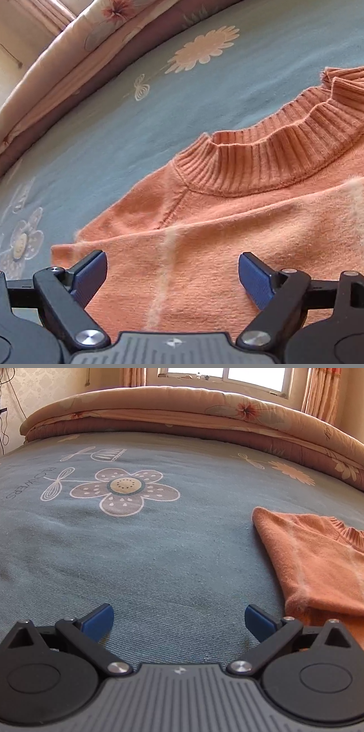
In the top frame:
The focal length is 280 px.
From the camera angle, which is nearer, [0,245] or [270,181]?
[270,181]

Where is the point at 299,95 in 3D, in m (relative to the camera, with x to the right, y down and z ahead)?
(0.103, -0.077, 0.225)

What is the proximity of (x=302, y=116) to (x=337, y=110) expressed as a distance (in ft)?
0.123

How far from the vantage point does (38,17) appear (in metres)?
1.831

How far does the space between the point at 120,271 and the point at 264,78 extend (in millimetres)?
248

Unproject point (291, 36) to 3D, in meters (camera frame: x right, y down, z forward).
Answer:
(0.142, -0.188, 0.309)

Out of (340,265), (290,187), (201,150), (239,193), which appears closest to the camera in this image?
(340,265)

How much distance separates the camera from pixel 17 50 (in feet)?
6.532

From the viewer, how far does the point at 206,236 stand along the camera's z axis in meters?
0.199

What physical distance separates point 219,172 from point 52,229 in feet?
0.931

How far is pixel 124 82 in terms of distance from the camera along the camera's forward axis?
0.621 meters

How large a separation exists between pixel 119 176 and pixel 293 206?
0.233m

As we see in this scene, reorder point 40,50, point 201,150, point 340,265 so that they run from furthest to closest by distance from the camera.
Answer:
point 40,50 > point 201,150 > point 340,265

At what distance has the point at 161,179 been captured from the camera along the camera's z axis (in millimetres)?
275

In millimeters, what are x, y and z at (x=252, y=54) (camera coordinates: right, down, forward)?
(95, -171, 340)

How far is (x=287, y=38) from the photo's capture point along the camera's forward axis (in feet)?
1.022

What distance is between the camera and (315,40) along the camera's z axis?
0.273 metres

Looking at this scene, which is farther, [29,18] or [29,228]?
[29,18]

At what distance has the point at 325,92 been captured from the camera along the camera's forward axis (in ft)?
0.678

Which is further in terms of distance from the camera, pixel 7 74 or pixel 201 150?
pixel 7 74

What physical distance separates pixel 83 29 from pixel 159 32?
0.655ft

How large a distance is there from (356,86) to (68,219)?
370 millimetres

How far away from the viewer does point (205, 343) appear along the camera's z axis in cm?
5.5
